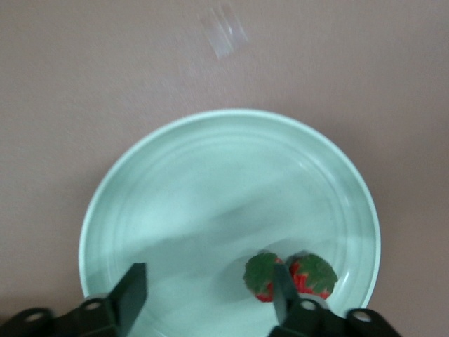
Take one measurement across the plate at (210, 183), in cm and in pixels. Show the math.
Physical size ≈ 19.1 cm
Edges: (83, 223), (378, 223)
Size in pixels = 378 - 83 = 295 px
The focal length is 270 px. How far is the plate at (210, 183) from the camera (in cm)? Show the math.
Distance = focal length * physical size / size in pixels = 270 * 19.1 / 295 = 17.5 cm
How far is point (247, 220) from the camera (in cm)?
19.6
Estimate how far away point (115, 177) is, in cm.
16.6
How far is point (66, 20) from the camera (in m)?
0.171
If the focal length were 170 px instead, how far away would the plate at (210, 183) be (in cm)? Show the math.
Distance = focal length * physical size / size in pixels = 170 * 19.1 / 295 = 11.0 cm
